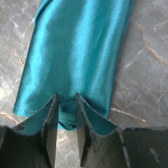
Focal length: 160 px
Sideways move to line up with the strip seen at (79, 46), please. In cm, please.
1.1 centimeters to the right or so.
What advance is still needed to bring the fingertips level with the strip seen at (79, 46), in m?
0.036 meters more.
